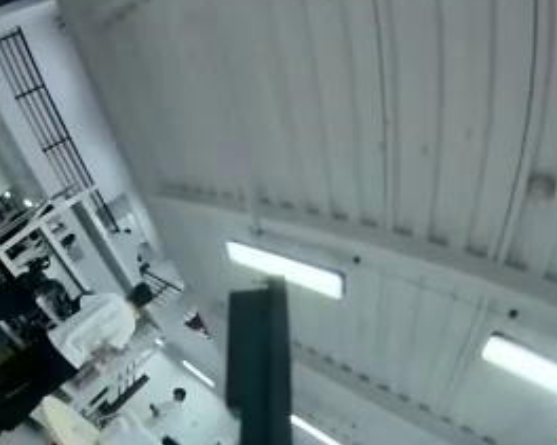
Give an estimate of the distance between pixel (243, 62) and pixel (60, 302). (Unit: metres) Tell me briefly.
Straight-line distance, pixel (243, 62) to pixel (60, 302): 2.56 metres.
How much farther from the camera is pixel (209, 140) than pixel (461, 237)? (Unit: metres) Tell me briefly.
The camera's distance to pixel (209, 140) is greater than its distance to pixel (461, 237) by 1.01 metres.
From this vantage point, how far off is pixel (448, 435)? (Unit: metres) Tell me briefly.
From where the picture was taken, pixel (448, 435) is about 2.35 metres away.
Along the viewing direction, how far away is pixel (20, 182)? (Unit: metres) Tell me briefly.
Seen from the camera, pixel (20, 182) lies at a depth of 6.84 metres.
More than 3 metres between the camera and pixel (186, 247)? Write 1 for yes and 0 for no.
1
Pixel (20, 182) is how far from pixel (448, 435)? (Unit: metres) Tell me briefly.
In the real scene, pixel (448, 435) and pixel (20, 182) are separated by 9.71 metres, point to point.
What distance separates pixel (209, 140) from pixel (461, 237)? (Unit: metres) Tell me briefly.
Pixel (461, 237) lies at a distance from pixel (209, 140) of about 2.03 metres.
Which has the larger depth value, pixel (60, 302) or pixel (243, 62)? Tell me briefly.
Of the pair pixel (60, 302) and pixel (243, 62), the one farther out is pixel (60, 302).
